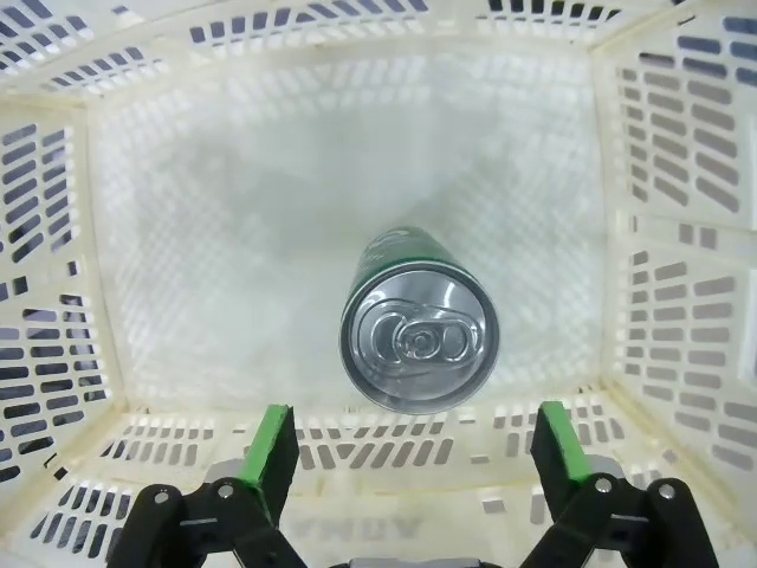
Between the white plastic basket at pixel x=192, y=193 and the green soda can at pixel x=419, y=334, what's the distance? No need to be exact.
Approx. 194 mm.

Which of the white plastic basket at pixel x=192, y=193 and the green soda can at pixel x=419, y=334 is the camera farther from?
The white plastic basket.

